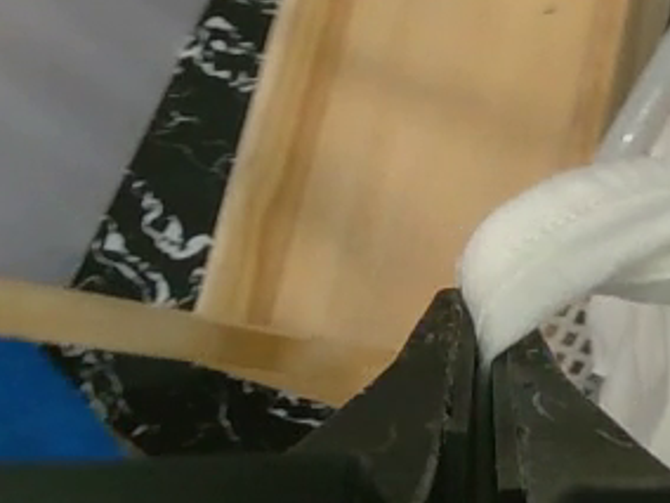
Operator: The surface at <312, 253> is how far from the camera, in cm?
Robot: About 58 cm
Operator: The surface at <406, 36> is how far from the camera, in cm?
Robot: About 57 cm
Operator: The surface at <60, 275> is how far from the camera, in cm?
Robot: About 73 cm
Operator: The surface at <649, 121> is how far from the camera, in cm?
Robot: About 35 cm
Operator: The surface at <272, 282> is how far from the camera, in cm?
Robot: About 59 cm
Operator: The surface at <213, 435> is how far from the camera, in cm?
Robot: About 61 cm
